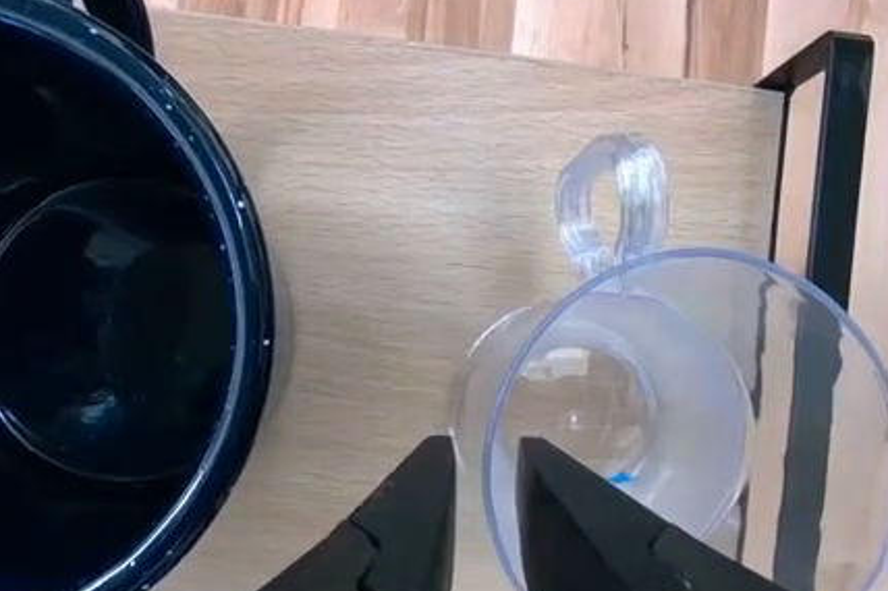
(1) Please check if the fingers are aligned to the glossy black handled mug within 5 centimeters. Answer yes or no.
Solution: no
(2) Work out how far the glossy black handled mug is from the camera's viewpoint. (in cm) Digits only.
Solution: 18.2
